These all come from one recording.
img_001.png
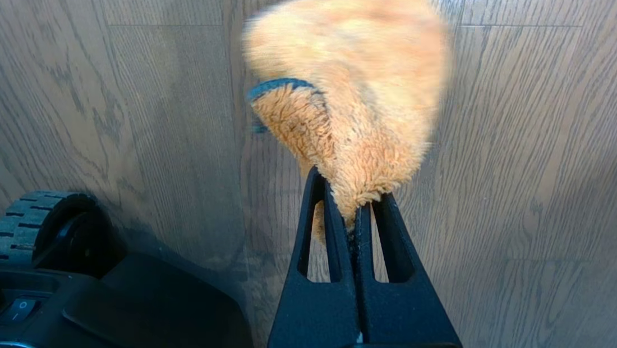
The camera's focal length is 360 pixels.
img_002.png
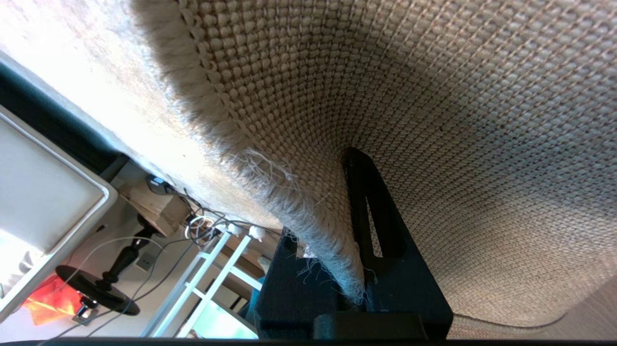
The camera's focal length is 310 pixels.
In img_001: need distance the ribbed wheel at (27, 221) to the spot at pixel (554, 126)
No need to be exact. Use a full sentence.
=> The ribbed wheel at (27, 221) and the spot at pixel (554, 126) are 602 mm apart.
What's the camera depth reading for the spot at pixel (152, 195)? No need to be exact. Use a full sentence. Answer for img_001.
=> The spot at pixel (152, 195) sits 485 mm from the camera.
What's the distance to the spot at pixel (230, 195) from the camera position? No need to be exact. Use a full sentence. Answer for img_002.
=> In camera coordinates, the spot at pixel (230, 195) has a depth of 817 mm.
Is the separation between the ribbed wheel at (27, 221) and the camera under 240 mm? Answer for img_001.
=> nope
